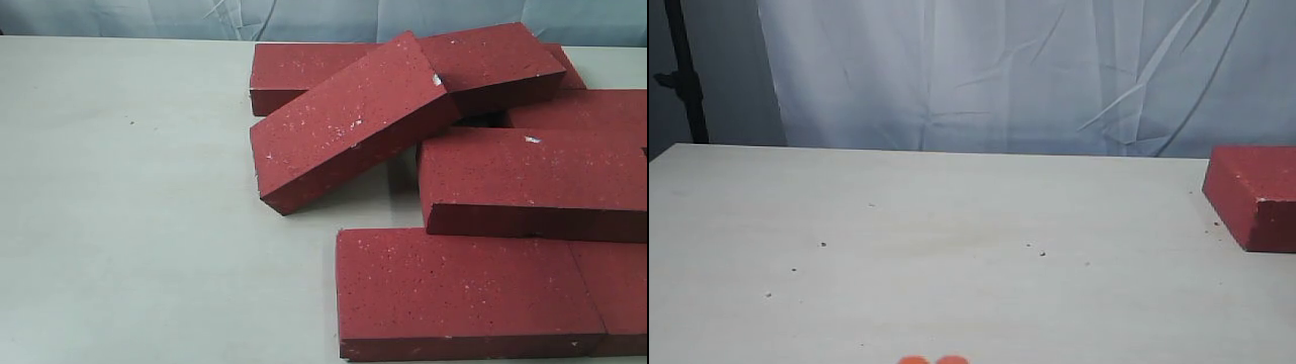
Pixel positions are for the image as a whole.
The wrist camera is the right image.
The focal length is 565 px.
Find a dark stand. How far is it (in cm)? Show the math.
Location: (684, 75)
Edge pixels: (655, 79), (694, 69)
Size in pixels = √((694 − 655)² + (79 − 69)²) = 40 px
Real size ≈ 4.8 cm
Distance = focal length × real size ÷ size in pixels = 565 × 4.8 ÷ 40 = 67.8 cm
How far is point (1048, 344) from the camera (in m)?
0.393
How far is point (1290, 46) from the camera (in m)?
0.606
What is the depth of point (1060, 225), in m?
0.535
